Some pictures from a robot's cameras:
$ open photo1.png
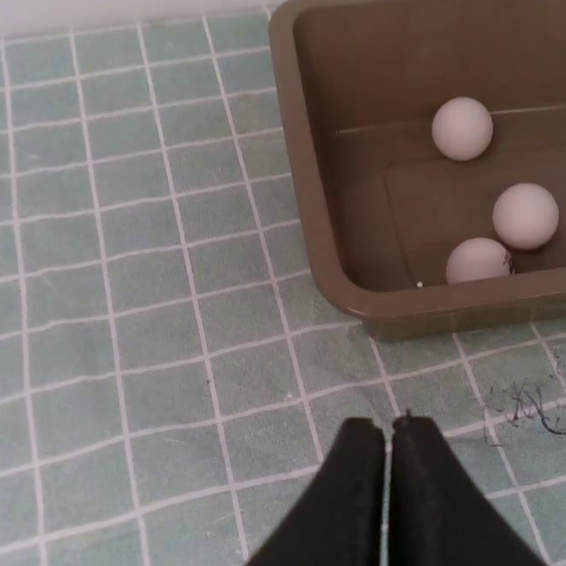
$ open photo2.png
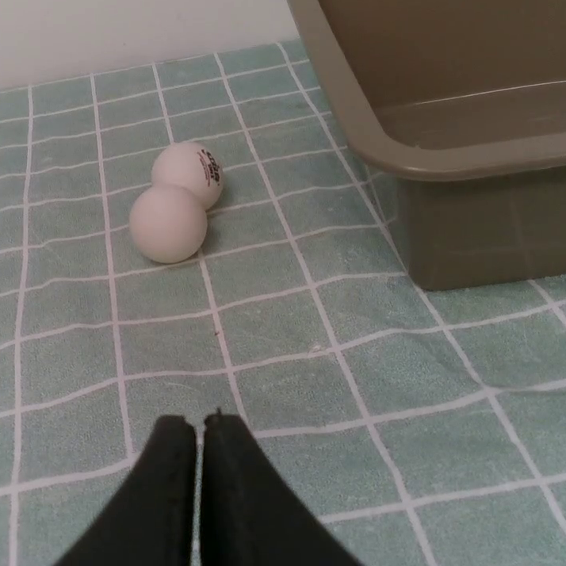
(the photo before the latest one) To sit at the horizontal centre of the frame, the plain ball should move left.
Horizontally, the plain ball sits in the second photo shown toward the left.
